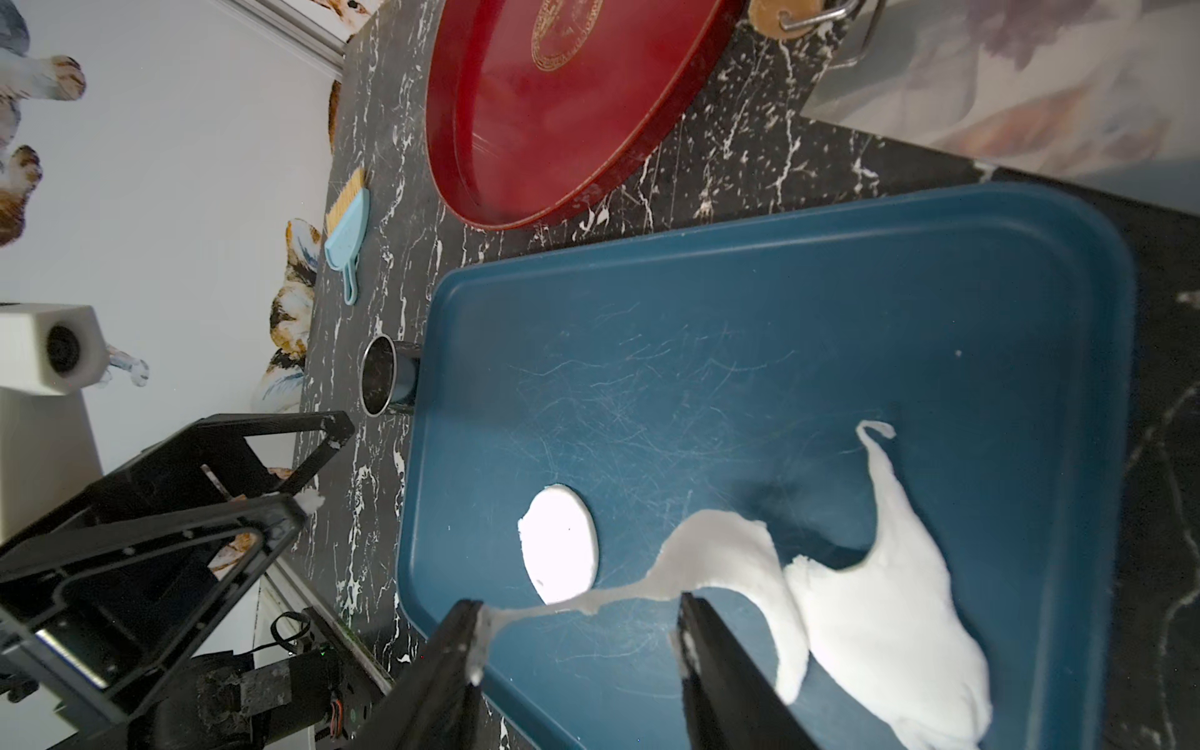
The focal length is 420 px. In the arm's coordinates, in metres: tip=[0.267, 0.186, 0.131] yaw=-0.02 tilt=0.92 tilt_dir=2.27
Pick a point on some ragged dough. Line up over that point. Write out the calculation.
Ragged dough: at (897, 622)
Spot straight below the gripper: (743, 551)
Error right in the picture ≈ 0.046 m
Error up in the picture ≈ -0.017 m
Picture right, in the arm's axes = (cos(yaw), sin(yaw)) = (cos(-0.02), sin(-0.02)) = (1.000, -0.020)
Picture up, in the arm's axes = (-sin(yaw), cos(yaw)) = (0.020, 1.000)
Move = error right · picture right + error up · picture up = 0.046 · (1.000, -0.020) + (-0.017) · (0.020, 1.000) = (0.046, -0.018) m
Goal = tip + move = (0.267, 0.186) + (0.046, -0.018) = (0.313, 0.168) m
Distance to move = √(0.046² + (-0.018)²) = 0.049 m
Already lined up (within 0.02 m)? 0.049 ≥ 0.02, so no
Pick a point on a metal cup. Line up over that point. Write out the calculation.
Metal cup: at (383, 384)
Spot straight below the gripper: (743, 551)
Error right in the picture ≈ -0.328 m
Error up in the picture ≈ 0.096 m
Picture right, in the arm's axes = (cos(yaw), sin(yaw)) = (cos(-0.02), sin(-0.02)) = (1.000, -0.020)
Picture up, in the arm's axes = (-sin(yaw), cos(yaw)) = (0.020, 1.000)
Move = error right · picture right + error up · picture up = -0.328 · (1.000, -0.020) + 0.096 · (0.020, 1.000) = (-0.326, 0.103) m
Goal = tip + move = (0.267, 0.186) + (-0.326, 0.103) = (-0.059, 0.289) m
Distance to move = √((-0.326)² + 0.103²) = 0.342 m
Already lined up (within 0.02 m)? 0.342 ≥ 0.02, so no
